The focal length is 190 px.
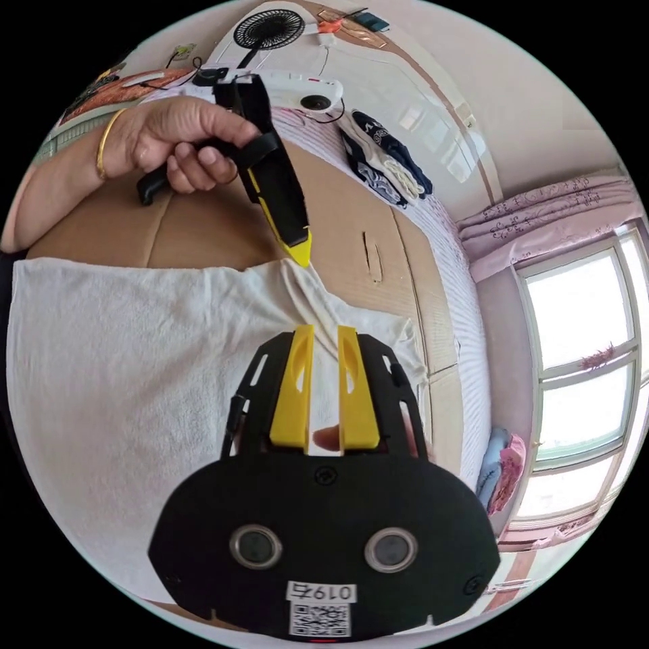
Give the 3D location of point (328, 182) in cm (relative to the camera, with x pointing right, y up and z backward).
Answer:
(2.1, 39.6, -40.8)

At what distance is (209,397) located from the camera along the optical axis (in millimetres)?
178

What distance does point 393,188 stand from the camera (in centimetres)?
61.1

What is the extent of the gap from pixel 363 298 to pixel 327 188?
0.981ft

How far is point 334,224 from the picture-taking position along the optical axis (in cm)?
37.8

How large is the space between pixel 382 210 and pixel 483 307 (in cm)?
195.8

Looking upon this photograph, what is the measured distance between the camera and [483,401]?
1.188 metres

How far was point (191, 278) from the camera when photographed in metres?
0.184

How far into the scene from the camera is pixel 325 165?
422mm

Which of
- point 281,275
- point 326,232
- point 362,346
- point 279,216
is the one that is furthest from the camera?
point 326,232

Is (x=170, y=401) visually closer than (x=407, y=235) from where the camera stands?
Yes

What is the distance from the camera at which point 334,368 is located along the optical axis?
0.293 metres

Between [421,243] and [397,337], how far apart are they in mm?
573

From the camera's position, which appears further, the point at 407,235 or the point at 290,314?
the point at 407,235

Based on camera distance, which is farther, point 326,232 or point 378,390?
point 326,232

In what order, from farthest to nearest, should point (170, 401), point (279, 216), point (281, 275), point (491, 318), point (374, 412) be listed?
1. point (491, 318)
2. point (281, 275)
3. point (279, 216)
4. point (170, 401)
5. point (374, 412)

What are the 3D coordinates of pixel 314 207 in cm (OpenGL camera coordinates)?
(-1.5, 26.7, -35.2)

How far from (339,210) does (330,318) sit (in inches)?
11.47

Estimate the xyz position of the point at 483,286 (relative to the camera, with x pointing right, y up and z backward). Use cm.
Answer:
(183.1, 53.4, -164.9)

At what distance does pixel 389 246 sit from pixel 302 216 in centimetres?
40.6

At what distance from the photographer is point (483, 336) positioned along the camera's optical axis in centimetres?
148.4

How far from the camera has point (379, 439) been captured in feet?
0.201

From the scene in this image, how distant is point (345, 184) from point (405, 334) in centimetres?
45.8
